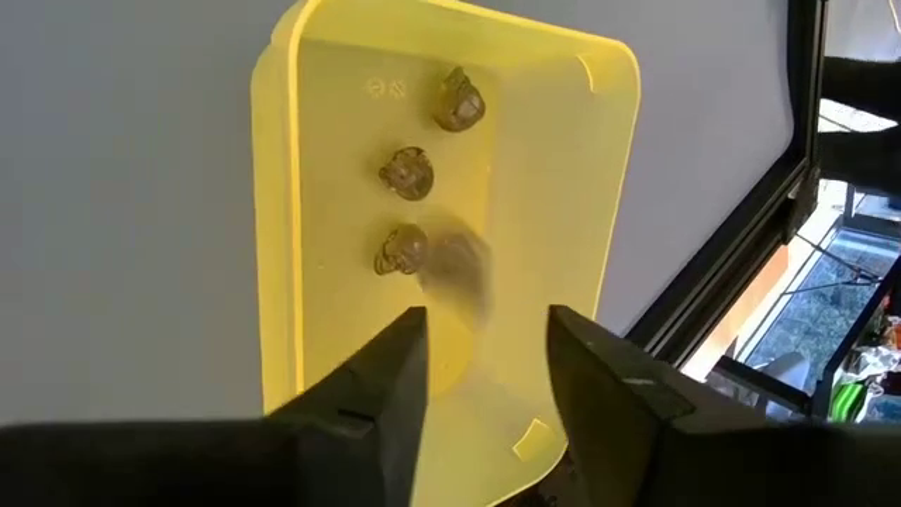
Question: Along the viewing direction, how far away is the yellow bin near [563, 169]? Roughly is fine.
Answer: 7 inches

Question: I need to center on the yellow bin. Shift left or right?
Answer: right

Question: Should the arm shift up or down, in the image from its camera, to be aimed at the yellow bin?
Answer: up

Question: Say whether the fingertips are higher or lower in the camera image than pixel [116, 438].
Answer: higher

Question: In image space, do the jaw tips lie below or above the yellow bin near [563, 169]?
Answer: below

